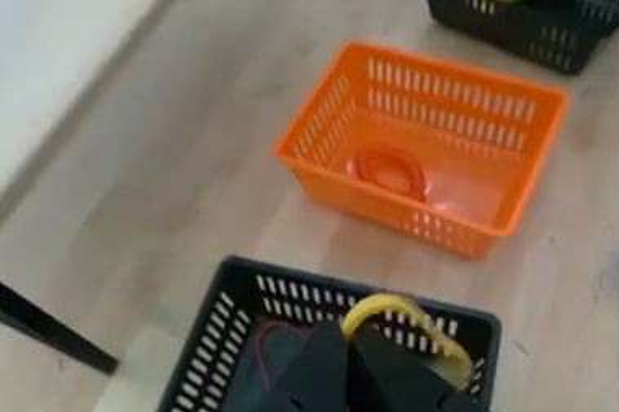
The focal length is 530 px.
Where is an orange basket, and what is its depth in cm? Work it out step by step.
Position in the image: (415, 143)
Opposite edges: (386, 224), (445, 62)
Apparent size = sqrt((445 - 386)^2 + (224 - 62)^2) = 172 px
Real size: about 11.5 cm
Distance = focal length * real size / apparent size = 530 * 11.5 / 172 = 35.4 cm
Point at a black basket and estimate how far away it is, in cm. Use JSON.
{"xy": [551, 28], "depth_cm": 37.1}
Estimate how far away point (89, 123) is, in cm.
46.6
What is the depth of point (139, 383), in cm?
33.9
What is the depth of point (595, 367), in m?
0.296
